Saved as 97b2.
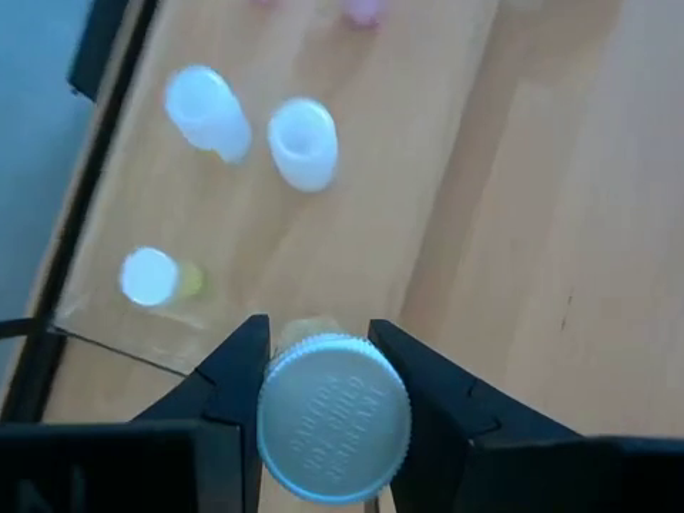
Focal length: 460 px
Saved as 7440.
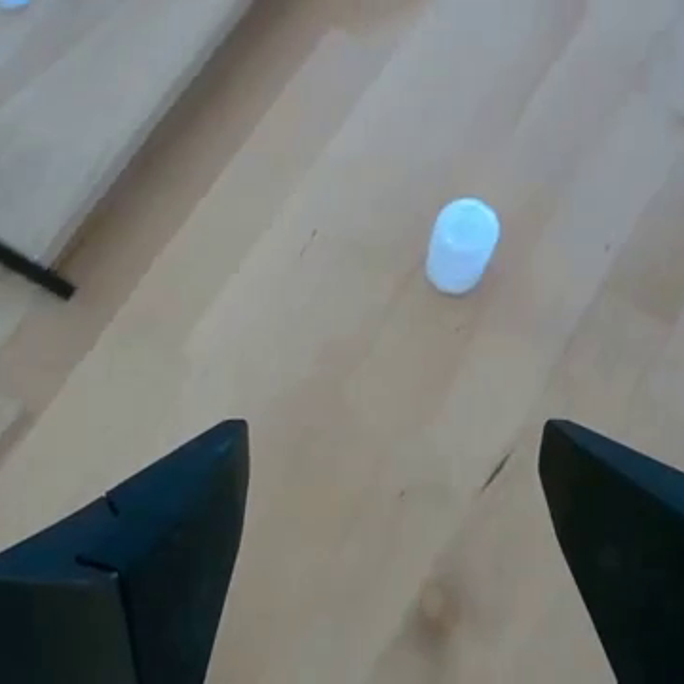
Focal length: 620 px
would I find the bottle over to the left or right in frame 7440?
Right
